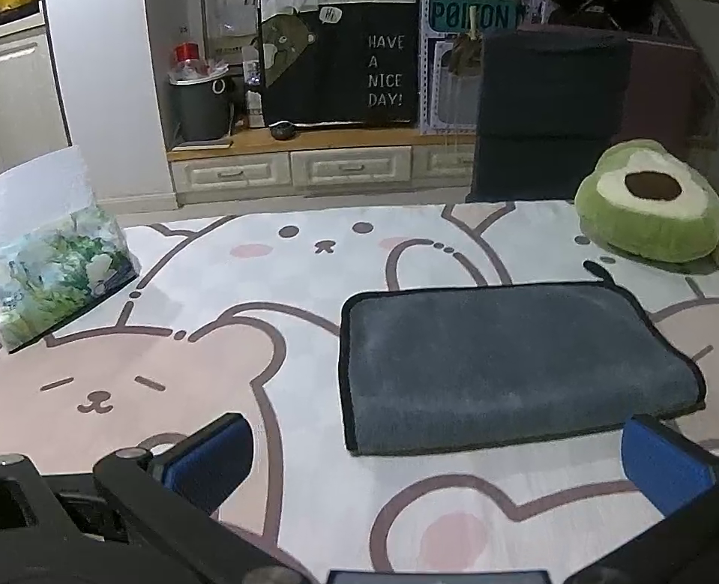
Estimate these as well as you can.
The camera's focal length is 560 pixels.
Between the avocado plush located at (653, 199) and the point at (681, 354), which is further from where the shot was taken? the avocado plush located at (653, 199)
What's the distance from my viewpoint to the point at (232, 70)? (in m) approximately 2.180 m
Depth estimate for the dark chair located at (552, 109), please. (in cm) approximately 122.2 cm
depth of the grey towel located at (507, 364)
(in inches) approximately 17.8 in
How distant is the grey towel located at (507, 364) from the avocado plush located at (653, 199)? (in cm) approximately 26.7 cm
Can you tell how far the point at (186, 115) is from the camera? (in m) approximately 2.112 m
